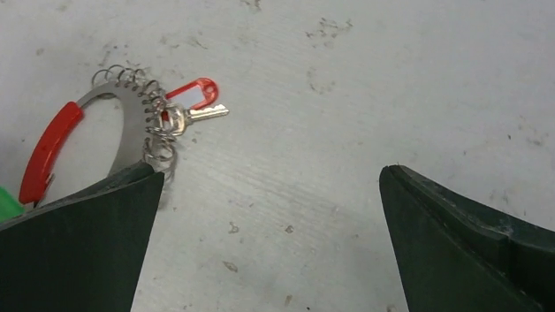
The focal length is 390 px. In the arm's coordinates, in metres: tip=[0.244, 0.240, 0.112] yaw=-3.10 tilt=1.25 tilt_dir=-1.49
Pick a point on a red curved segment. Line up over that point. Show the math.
Red curved segment: pixel (35, 180)
Where the gripper would land: (288, 213)
Gap right in the image ≈ -0.181 m
Gap up in the image ≈ 0.024 m
Image right, in the arm's axes = (cos(yaw), sin(yaw)) = (cos(-3.10), sin(-3.10)) = (-0.999, -0.042)
Image up, in the arm's axes = (-sin(yaw), cos(yaw)) = (0.042, -0.999)
Move = gap right × image right + gap up × image up = -0.181 × (-0.999, -0.042) + 0.024 × (0.042, -0.999) = (0.182, -0.016) m
Goal = tip + move = (0.244, 0.240) + (0.182, -0.016) = (0.426, 0.224) m
Length of the move = √(0.182² + (-0.016)²) = 0.183 m
Lined up before the move (within 0.02 m)? 0.183 ≥ 0.02, so no
